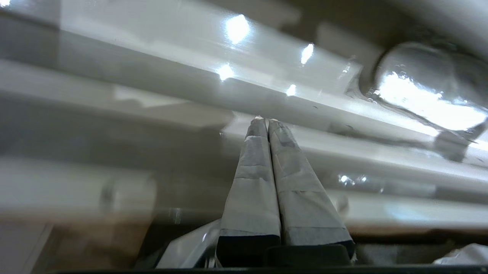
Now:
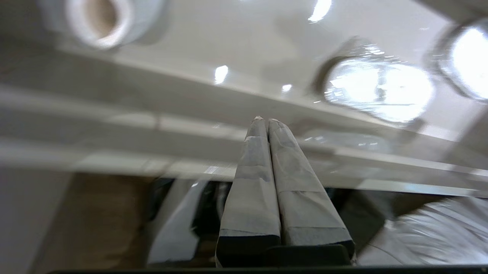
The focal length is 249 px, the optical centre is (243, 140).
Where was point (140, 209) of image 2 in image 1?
out of view
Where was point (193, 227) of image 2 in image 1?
out of view
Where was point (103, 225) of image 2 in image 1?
out of view
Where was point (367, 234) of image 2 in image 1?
out of view
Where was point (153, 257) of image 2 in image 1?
out of view
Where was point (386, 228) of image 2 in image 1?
out of view
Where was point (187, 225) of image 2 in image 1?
out of view
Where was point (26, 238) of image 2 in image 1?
out of view
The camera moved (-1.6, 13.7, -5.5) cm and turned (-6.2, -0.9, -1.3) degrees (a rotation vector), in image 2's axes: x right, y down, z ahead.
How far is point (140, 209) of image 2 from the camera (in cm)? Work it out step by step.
In image 1: out of view, so can't triangulate
Estimated depth ≈ 105.3 cm
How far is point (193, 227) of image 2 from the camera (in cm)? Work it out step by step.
In image 1: out of view, so can't triangulate
Estimated depth ≈ 80.2 cm
